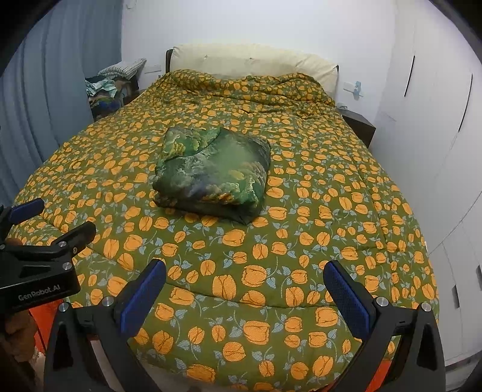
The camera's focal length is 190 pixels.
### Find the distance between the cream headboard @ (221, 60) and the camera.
52.0 inches

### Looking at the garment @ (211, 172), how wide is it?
10.6 inches

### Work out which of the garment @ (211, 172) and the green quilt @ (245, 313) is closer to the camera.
The green quilt

